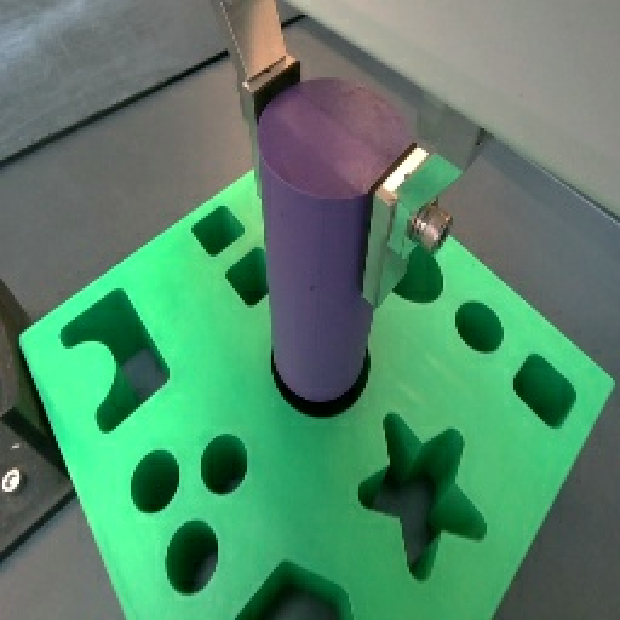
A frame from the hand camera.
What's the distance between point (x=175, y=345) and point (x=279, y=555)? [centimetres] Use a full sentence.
The 3D distance between point (x=175, y=345) and point (x=279, y=555) comes to 10 cm.
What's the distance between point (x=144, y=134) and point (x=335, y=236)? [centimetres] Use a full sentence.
The 3D distance between point (x=144, y=134) and point (x=335, y=236) comes to 33 cm.
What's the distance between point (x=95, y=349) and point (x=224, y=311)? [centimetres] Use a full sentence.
The 3D distance between point (x=95, y=349) and point (x=224, y=311) comes to 7 cm.
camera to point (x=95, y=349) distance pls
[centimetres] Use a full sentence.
The distance from the camera to point (x=95, y=349) is 20 cm.
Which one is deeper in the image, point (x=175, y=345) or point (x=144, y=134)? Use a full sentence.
Looking at point (x=144, y=134) and point (x=175, y=345), the one further back is point (x=144, y=134).
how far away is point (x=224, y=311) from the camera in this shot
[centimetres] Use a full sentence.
The estimated depth of point (x=224, y=311) from the camera is 22 cm.
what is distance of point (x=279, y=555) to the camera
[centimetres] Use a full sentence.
In this image, the depth of point (x=279, y=555) is roughly 16 cm.
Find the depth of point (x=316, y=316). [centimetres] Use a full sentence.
Seen from the camera, point (x=316, y=316) lies at a depth of 14 cm.
